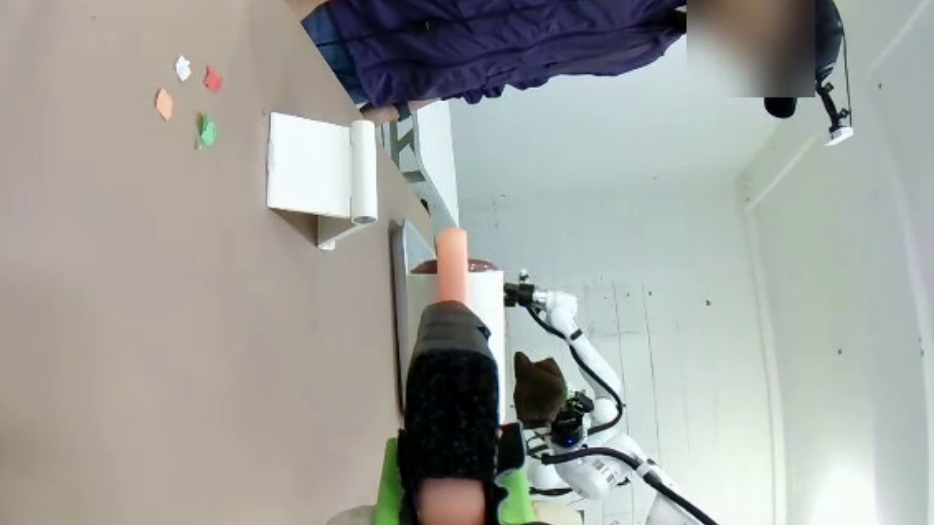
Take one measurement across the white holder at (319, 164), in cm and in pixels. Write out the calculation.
True size ~ 10.8 cm
Edge pixels: (268, 181), (375, 181)
Size in pixels = 375 - 268 = 107 px
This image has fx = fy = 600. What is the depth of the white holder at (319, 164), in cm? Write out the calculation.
Depth = focal length * true size / size in pixels = 600 * 10.8 / 107 = 60.6 cm
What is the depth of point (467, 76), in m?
0.95
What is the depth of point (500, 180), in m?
4.09
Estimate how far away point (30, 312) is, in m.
0.26
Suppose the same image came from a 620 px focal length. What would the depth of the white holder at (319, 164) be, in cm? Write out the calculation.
Depth = focal length * true size / size in pixels = 620 * 10.8 / 107 = 62.6 cm
